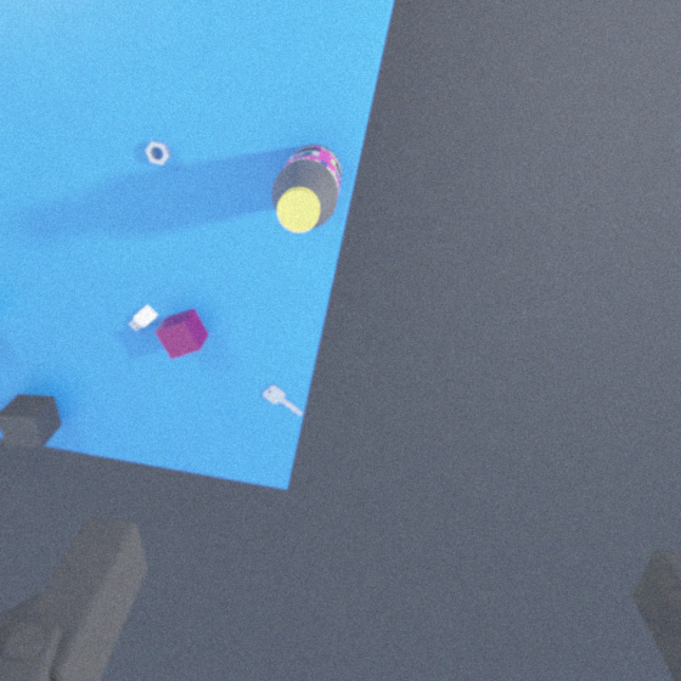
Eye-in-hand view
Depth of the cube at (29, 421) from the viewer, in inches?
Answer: 23.9 in.
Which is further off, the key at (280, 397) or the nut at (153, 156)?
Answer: The key.
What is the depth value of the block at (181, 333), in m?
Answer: 0.553 m.
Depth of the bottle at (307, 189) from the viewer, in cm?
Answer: 36.6 cm.
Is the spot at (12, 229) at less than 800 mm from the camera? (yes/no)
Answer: Yes.
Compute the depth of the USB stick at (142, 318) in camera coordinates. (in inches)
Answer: 22.8 in.
